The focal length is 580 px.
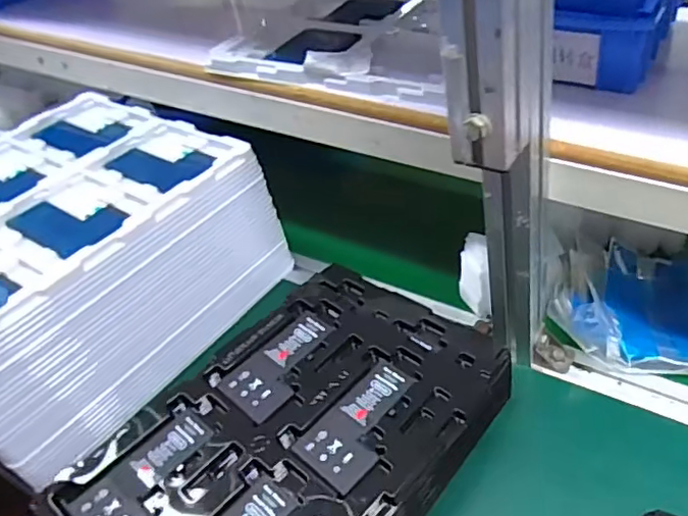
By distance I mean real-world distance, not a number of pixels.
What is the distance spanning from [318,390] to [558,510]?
227 mm

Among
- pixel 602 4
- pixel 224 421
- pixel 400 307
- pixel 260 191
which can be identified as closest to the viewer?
pixel 602 4

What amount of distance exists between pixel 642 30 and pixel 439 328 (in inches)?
11.82

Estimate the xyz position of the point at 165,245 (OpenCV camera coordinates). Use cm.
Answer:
(-15.8, -1.2, 58.3)

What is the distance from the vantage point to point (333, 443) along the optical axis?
17.88 inches

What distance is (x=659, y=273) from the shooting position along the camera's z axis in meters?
0.559

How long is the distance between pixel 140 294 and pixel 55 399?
107 mm

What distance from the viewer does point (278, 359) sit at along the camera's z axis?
1.732ft

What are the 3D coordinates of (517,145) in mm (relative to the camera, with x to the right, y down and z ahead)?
(115, -74, 366)

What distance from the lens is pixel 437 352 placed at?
49.7cm

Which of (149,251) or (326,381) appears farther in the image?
(149,251)

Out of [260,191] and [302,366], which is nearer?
[302,366]

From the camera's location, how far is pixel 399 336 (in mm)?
518

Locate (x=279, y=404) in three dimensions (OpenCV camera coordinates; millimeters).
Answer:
(-47, 119, 492)

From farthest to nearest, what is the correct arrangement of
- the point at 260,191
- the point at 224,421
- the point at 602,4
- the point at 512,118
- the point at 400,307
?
the point at 260,191 > the point at 400,307 > the point at 224,421 > the point at 602,4 > the point at 512,118

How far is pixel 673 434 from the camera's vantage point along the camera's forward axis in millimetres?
469

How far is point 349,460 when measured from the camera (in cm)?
44.0

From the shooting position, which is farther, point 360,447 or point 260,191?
point 260,191

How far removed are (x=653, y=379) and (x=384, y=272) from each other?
1.099 feet

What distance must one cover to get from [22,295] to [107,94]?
0.332m

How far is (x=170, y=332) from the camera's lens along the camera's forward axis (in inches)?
24.54

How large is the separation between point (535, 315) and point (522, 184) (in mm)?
151

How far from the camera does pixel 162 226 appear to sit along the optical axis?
57.1cm
